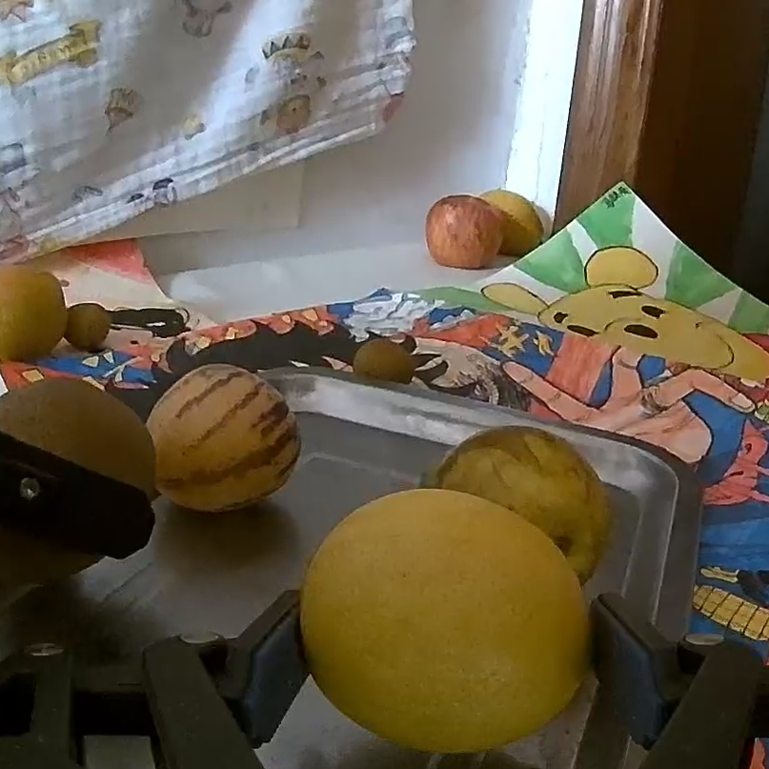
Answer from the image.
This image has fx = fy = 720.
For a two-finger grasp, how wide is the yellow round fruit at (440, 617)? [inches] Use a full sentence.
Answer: A gripper closing on the yellow round fruit at (440, 617) needs an opening of about 2 inches.
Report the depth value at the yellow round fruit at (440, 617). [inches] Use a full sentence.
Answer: The image puts the yellow round fruit at (440, 617) at a depth of 4 inches.
